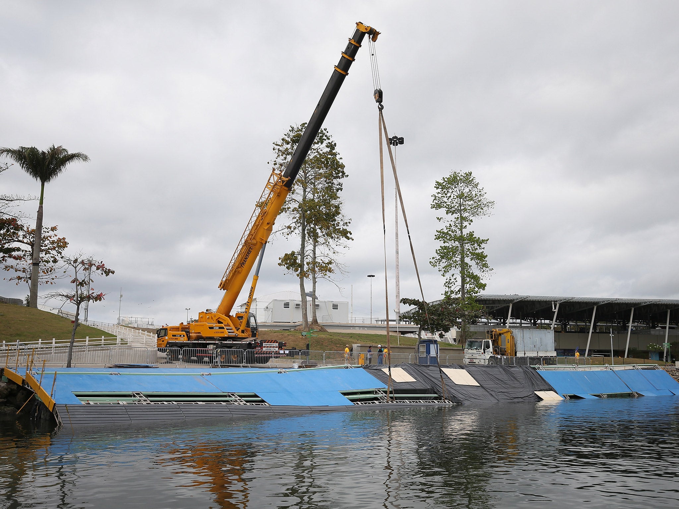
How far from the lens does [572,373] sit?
41.5 m

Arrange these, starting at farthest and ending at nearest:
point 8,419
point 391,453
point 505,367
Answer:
point 505,367, point 8,419, point 391,453

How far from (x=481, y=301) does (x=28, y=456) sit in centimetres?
6451

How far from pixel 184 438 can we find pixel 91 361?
15.4 metres

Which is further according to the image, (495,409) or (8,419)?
(495,409)

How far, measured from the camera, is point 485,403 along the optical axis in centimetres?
3288

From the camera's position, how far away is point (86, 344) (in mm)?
34031

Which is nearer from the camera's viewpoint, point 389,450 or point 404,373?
point 389,450

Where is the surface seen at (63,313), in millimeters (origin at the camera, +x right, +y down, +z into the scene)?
(-29744, 6334, 56562)

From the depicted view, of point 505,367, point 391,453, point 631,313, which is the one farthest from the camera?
point 631,313

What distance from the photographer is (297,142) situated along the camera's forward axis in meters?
59.9

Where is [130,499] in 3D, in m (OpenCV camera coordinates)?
(-4.44, 5.19, 11.14)

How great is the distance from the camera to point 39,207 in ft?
178

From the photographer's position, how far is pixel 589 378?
4169 cm

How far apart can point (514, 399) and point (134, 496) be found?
2888cm

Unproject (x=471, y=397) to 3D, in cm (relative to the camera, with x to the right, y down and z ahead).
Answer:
(832, 903, 3309)

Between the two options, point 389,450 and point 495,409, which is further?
point 495,409

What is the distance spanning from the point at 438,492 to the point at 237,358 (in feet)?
74.8

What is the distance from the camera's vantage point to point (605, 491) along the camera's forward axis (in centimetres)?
1246

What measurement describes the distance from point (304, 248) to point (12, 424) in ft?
124

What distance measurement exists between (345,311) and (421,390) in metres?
47.8

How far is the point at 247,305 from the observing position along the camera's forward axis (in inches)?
1374

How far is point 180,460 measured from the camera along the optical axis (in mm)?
14930
